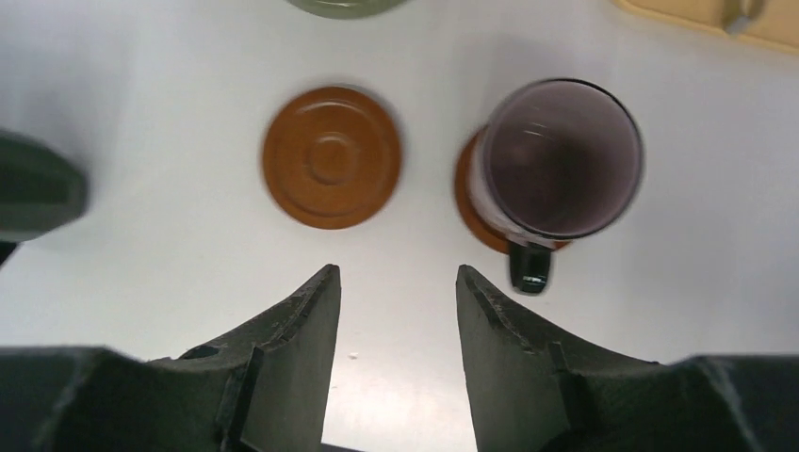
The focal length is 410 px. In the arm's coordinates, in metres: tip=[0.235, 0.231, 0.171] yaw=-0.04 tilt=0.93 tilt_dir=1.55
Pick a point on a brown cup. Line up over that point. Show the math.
Brown cup: at (559, 153)
Going straight down, the gripper lands at: (405, 255)
Offset right in the picture ≈ 0.110 m
Offset up in the picture ≈ 0.073 m
Picture right, in the arm's axes = (cos(yaw), sin(yaw)) = (cos(-0.04), sin(-0.04)) = (0.999, -0.040)
Picture up, in the arm's axes = (-sin(yaw), cos(yaw)) = (0.040, 0.999)
Move = offset right · picture right + offset up · picture up = 0.110 · (0.999, -0.040) + 0.073 · (0.040, 0.999) = (0.113, 0.069) m
Target = tip + move = (0.235, 0.231) + (0.113, 0.069) = (0.348, 0.300) m
Length of the move = √(0.113² + 0.069²) = 0.132 m
Already lined up (within 0.02 m)? 0.132 ≥ 0.02, so no
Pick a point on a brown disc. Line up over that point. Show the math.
Brown disc: at (331, 164)
Going straight down, the gripper lands at: (405, 255)
Offset right in the picture ≈ -0.057 m
Offset up in the picture ≈ 0.070 m
Picture right, in the arm's axes = (cos(yaw), sin(yaw)) = (cos(-0.04), sin(-0.04)) = (0.999, -0.040)
Picture up, in the arm's axes = (-sin(yaw), cos(yaw)) = (0.040, 0.999)
Move = offset right · picture right + offset up · picture up = -0.057 · (0.999, -0.040) + 0.070 · (0.040, 0.999) = (-0.054, 0.072) m
Target = tip + move = (0.235, 0.231) + (-0.054, 0.072) = (0.181, 0.303) m
Length of the move = √((-0.054)² + 0.072²) = 0.090 m
Already lined up (within 0.02 m)? 0.090 ≥ 0.02, so no
